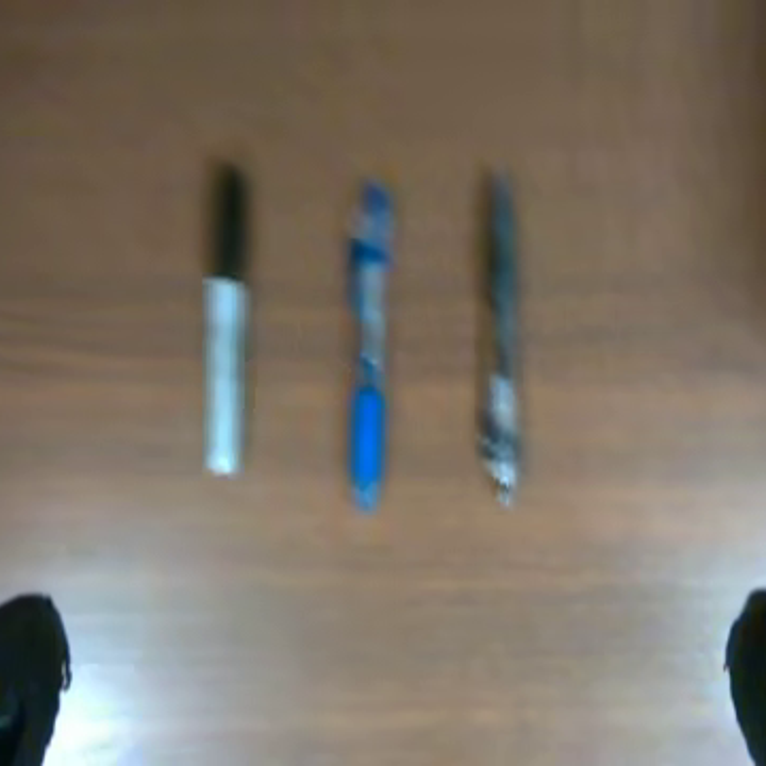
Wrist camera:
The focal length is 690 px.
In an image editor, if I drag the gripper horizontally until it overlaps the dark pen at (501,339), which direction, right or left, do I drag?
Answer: right
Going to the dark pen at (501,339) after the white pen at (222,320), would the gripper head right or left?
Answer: right
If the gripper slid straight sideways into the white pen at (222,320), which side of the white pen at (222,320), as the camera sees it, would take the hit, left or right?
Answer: right
